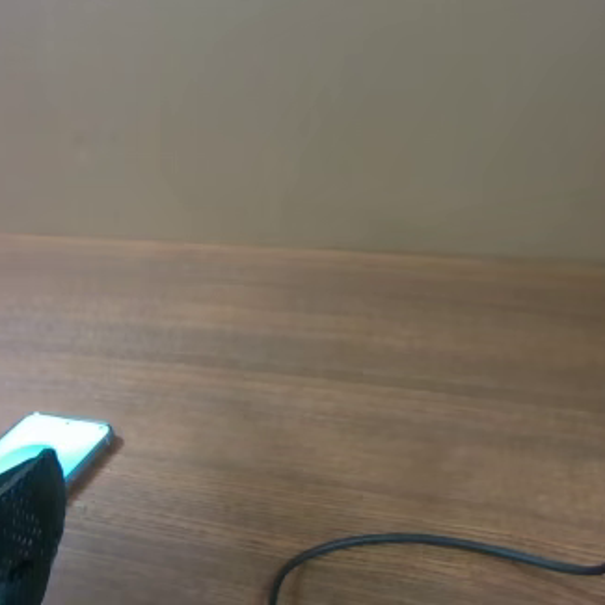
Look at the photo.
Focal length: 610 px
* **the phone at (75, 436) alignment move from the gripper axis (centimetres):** left 18 / down 18
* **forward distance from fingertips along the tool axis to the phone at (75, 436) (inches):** 9
